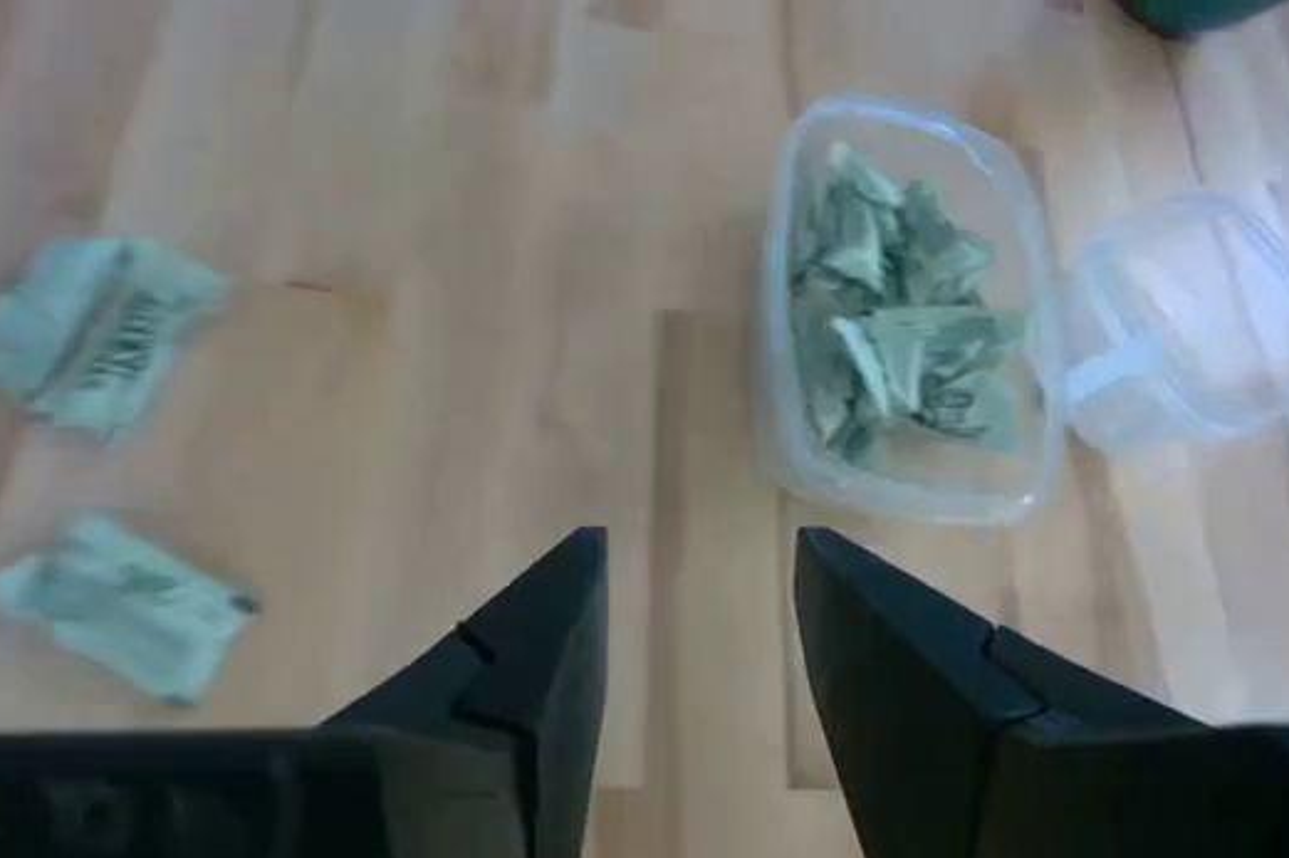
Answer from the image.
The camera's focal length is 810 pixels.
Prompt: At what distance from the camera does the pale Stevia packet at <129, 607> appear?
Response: 20.5 cm, roughly.

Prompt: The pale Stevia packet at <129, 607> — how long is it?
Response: Probably 5.3 cm.

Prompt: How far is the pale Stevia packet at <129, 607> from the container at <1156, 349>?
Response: About 31.3 cm.

